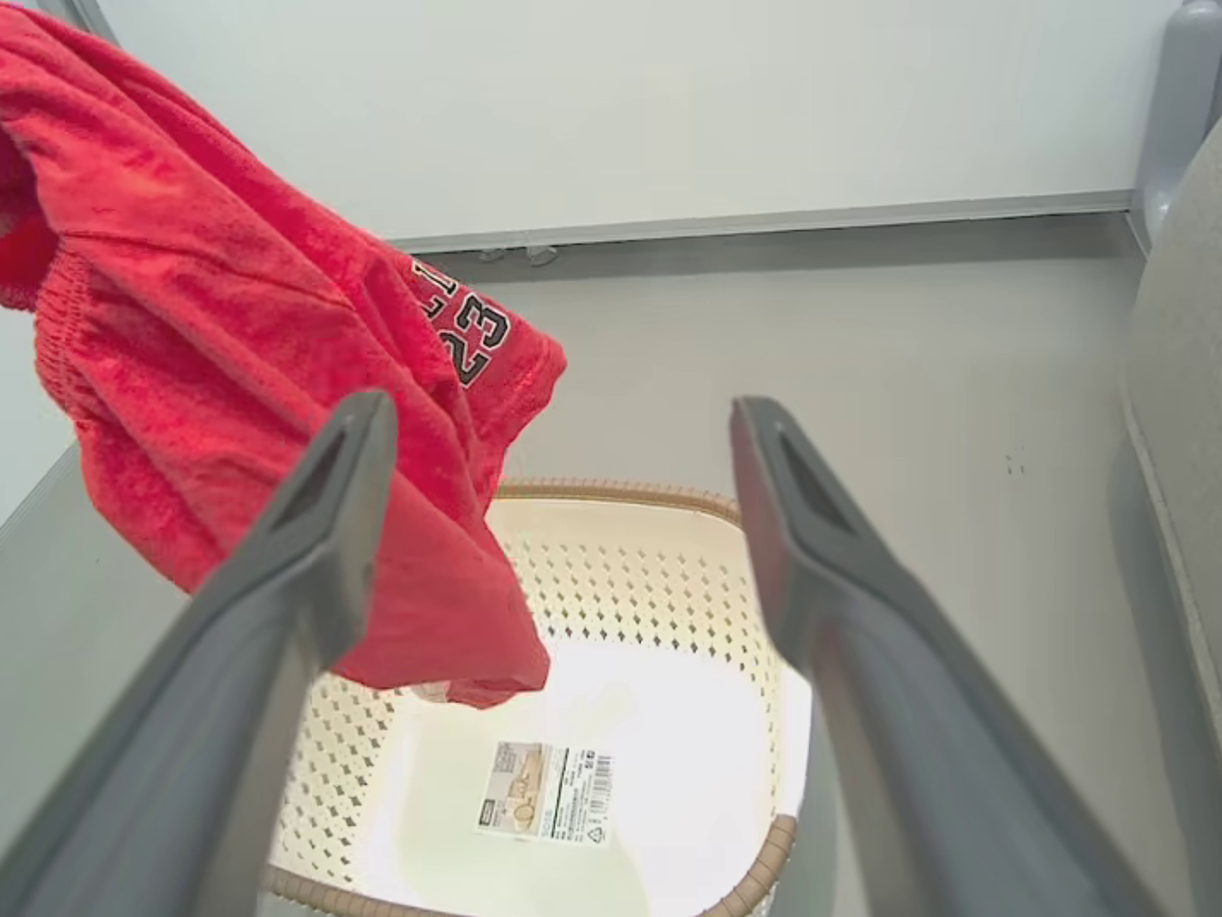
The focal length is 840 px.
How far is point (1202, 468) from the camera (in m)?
0.375
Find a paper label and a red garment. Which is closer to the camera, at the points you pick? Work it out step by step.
Paper label: at (551, 785), depth ≈ 51.2 cm
Red garment: at (230, 311), depth ≈ 18.2 cm
Compare the depths: 18.2 < 51.2
Closer to the camera: red garment
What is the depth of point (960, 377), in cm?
68.9
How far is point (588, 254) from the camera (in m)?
0.967
